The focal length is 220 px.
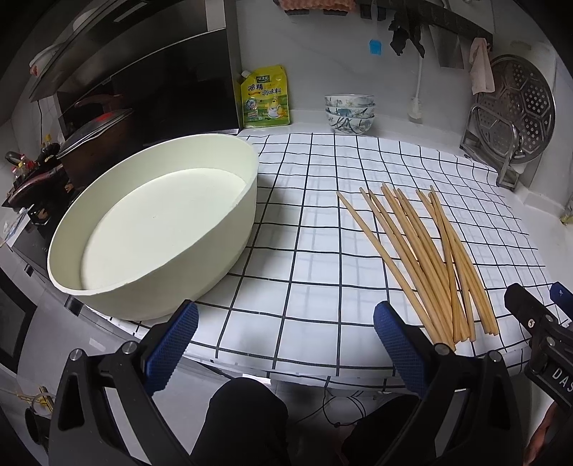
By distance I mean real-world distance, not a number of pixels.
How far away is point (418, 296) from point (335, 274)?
3.50 inches

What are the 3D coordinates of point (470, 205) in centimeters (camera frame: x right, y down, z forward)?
(32.1, -6.0, 27.8)

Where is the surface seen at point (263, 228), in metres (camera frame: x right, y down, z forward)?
(-0.027, -0.014, 0.258)

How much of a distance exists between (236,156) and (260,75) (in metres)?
0.374

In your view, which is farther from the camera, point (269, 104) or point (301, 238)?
point (269, 104)

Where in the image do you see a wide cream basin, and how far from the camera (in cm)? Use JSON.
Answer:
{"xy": [154, 229], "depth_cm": 23.2}

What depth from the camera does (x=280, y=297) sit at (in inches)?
7.58

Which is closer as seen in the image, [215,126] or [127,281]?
[127,281]

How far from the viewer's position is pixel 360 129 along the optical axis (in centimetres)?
42.6

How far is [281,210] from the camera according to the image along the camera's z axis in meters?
0.279

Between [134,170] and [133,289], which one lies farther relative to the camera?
[134,170]

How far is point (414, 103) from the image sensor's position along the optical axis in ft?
1.430

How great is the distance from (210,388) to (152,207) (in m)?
0.821

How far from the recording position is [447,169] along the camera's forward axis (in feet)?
1.168

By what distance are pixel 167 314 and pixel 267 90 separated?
0.564m

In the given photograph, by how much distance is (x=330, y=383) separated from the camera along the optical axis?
0.461 ft

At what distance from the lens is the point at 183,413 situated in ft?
2.079

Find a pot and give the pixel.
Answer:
(93, 132)

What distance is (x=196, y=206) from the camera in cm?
25.7
